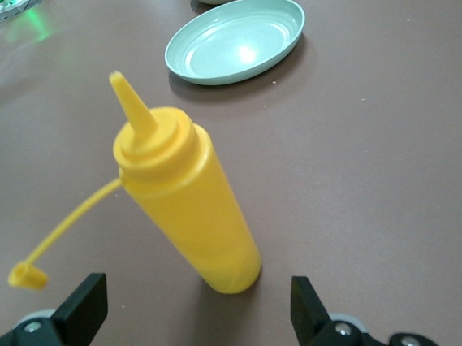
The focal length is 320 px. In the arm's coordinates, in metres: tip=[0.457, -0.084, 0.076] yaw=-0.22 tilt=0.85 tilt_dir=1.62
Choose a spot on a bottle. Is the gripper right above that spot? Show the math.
Bottle: at (188, 207)
Where the gripper would land: (240, 320)
Gap right in the image ≈ 0.008 m (as if seen from straight overhead; perspective puts the point's pixel left of the landing spot)
Gap up in the image ≈ 0.020 m
Image right, in the arm's axes = (cos(yaw), sin(yaw)) = (cos(-0.22), sin(-0.22)) = (0.976, -0.218)
Image up, in the arm's axes = (-sin(yaw), cos(yaw)) = (0.218, 0.976)
Move = gap right * image right + gap up * image up = 0.008 * (0.976, -0.218) + 0.020 * (0.218, 0.976) = (0.012, 0.018) m
Target = tip + move = (0.457, -0.084) + (0.012, 0.018) = (0.469, -0.066) m
Distance to move = sqrt(0.012^2 + 0.018^2) = 0.022 m
Lined up (within 0.02 m)? 0.022 >= 0.02, so no
